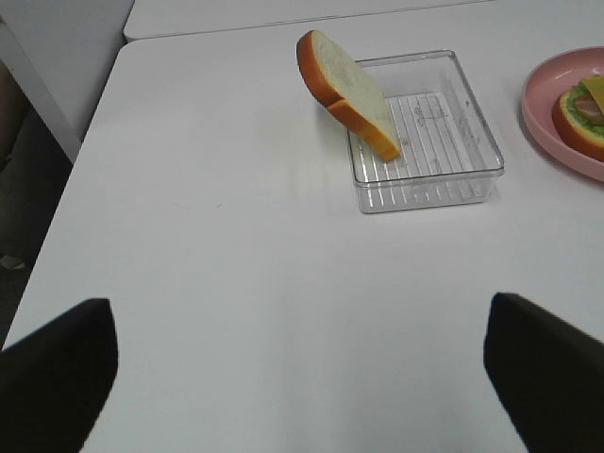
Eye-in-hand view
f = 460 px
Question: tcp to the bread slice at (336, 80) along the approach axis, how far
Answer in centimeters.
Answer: Around 34.4 centimeters.

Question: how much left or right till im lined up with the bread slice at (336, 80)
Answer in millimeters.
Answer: Right: 38 millimeters.

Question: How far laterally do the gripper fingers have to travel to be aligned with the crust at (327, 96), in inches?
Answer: Right: 1.2 inches.

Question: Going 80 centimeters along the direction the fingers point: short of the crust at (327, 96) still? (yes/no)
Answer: No.

